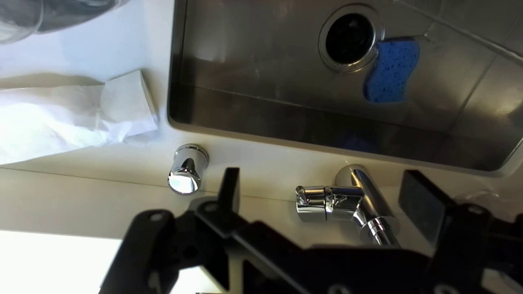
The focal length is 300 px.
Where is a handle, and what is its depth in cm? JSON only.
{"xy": [303, 197], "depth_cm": 38.8}
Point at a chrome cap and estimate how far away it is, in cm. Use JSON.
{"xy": [188, 169], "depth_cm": 36.5}
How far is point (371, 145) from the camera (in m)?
0.546
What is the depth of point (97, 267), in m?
0.370
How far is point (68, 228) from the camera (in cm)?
34.9
